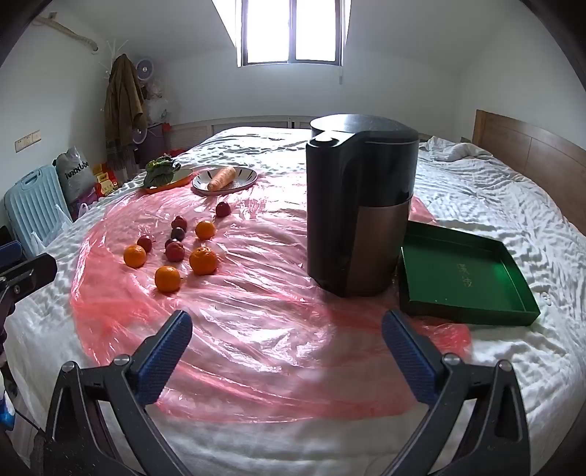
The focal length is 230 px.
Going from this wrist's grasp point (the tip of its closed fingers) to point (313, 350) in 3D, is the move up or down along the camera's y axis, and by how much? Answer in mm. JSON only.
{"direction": "down", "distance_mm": 72}

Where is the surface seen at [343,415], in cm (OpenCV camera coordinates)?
(5.0, 15.0, 15.2)

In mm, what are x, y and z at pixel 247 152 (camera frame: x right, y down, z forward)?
(-173, -400, 909)

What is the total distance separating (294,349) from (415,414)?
0.476 feet

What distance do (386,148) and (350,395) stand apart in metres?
0.232

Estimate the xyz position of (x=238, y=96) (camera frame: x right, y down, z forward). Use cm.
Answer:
(-45.3, -140.3, 176.1)

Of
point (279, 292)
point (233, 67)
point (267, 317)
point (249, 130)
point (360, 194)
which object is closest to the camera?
point (360, 194)

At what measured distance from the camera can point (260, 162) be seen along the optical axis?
76.1cm

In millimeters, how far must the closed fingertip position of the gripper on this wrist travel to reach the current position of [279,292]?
169

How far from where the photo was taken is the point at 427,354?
6.6 cm

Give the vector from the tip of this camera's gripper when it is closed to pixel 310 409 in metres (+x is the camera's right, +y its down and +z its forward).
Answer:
(0.020, 0.107, 0.029)

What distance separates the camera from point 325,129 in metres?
0.200

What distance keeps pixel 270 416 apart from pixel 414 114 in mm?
2306

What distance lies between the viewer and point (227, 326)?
237 mm

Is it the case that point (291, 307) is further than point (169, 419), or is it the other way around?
point (291, 307)

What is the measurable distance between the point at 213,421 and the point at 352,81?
2215 millimetres

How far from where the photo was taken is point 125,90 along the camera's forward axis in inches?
44.86

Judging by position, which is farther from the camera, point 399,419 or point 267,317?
point 267,317

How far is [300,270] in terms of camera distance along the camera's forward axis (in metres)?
0.347

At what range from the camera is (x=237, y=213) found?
0.459 m

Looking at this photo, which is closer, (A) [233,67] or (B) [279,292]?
(B) [279,292]

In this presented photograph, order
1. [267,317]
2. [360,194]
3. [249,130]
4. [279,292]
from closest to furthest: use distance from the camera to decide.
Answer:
[360,194]
[267,317]
[279,292]
[249,130]

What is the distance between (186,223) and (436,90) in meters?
2.322

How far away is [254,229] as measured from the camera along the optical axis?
16.15 inches

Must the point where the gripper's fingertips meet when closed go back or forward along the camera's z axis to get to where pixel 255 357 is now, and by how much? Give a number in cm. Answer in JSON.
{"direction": "forward", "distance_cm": 7.4}

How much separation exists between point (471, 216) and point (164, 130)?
8.539 feet

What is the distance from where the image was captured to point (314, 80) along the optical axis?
5.236ft
